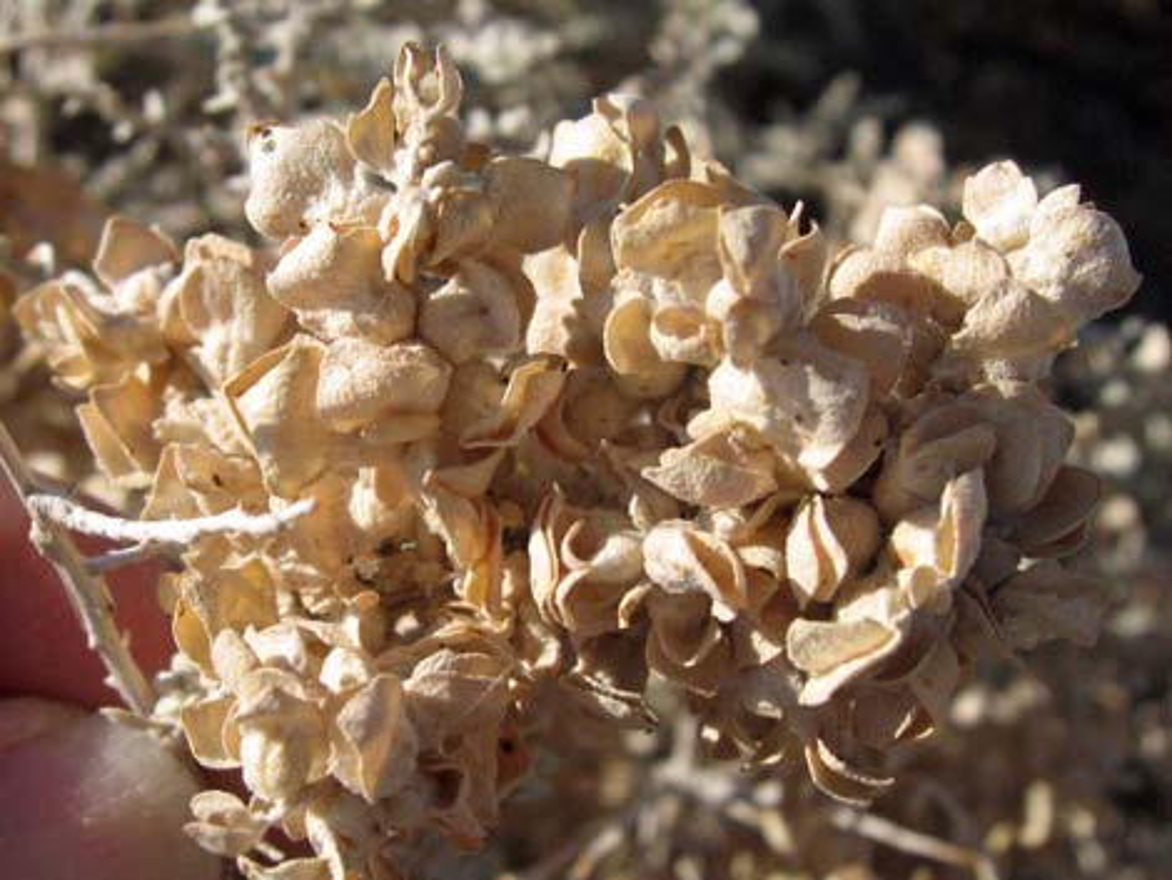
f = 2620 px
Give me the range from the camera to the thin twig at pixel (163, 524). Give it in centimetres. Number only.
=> 15.8
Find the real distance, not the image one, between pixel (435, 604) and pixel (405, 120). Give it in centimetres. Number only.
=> 3.1
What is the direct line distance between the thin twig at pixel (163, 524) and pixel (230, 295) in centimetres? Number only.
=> 1.8
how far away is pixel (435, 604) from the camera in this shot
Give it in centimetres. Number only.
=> 16.6
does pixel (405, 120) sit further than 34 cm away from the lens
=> No.
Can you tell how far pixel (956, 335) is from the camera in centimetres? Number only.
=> 15.7
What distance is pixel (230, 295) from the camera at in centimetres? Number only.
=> 16.8
